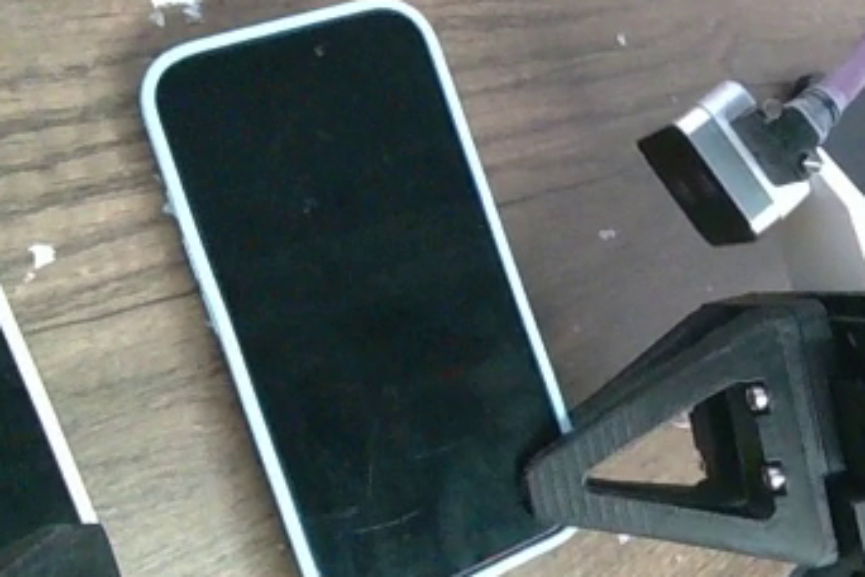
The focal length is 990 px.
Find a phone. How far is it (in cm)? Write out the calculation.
Location: (319, 165)
Edge pixels: (226, 356), (511, 258)
Span in pixels = sqrt((511 - 226)^2 + (356 - 258)^2) = 301 px
Actual span ≈ 7.5 cm
Depth = focal length * actual span / span in pixels = 990 * 7.5 / 301 = 24.7 cm
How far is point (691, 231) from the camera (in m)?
0.394
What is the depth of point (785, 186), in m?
0.263
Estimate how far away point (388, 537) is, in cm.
24.5
